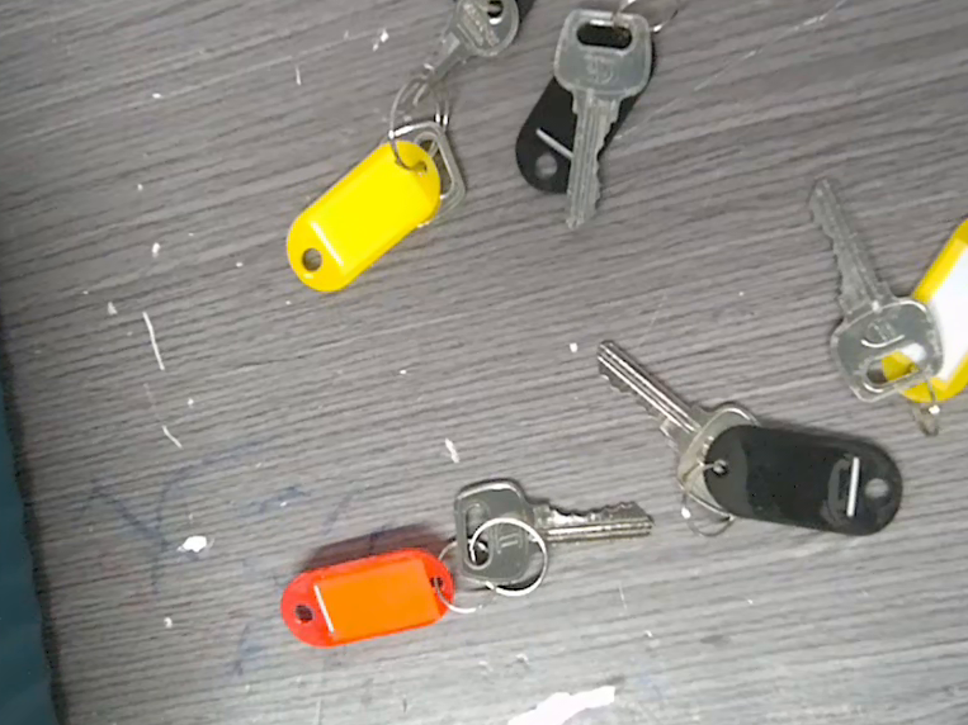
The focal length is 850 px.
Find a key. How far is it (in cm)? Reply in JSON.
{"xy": [506, 527], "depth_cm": 23.3}
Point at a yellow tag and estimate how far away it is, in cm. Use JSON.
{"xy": [379, 205], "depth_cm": 23.1}
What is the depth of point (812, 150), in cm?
22.0
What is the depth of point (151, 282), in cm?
25.3
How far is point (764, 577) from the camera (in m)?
0.224
